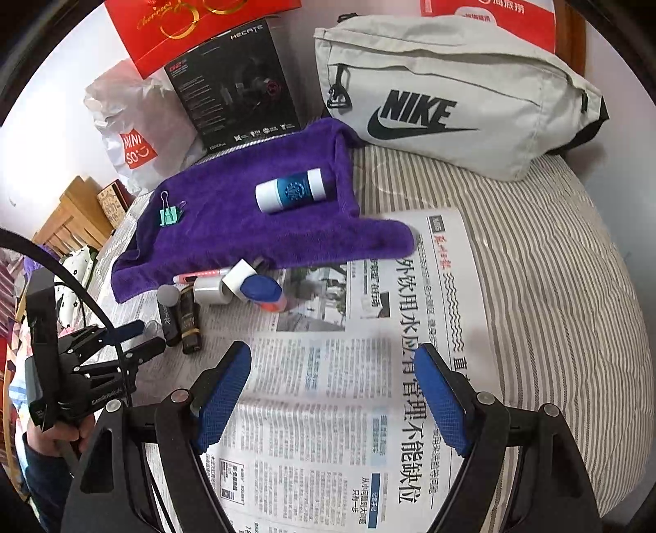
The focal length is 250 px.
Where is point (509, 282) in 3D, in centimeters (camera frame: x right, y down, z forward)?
(15.8, 0.3, 18.8)

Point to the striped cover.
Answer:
(553, 287)

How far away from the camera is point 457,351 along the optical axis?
16.9 cm

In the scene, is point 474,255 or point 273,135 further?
point 273,135

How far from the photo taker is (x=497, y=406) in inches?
2.49

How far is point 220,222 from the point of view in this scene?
0.300m

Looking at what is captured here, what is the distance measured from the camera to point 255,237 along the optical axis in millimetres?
223

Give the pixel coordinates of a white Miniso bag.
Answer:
[135, 122]

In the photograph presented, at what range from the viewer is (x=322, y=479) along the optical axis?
0.454 feet

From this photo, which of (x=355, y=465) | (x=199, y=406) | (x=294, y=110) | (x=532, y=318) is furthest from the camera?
(x=294, y=110)

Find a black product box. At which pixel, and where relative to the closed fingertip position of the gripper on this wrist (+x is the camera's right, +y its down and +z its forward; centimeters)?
(233, 85), offset (-17.3, -37.0, 18.5)

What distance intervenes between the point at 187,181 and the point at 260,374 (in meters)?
0.358

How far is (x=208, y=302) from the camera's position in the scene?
225 millimetres

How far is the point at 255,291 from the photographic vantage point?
19.8cm

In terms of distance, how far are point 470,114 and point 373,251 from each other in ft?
0.641

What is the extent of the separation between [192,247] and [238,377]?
25.5 centimetres

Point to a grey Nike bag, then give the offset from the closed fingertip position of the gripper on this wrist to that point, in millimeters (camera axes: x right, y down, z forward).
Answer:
(451, 94), offset (129, -241, 72)

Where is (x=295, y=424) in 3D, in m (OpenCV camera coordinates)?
(-0.027, 0.105, 0.158)

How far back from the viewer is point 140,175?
0.383 metres

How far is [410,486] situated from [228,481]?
0.141m

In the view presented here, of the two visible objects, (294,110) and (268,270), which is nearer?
(268,270)
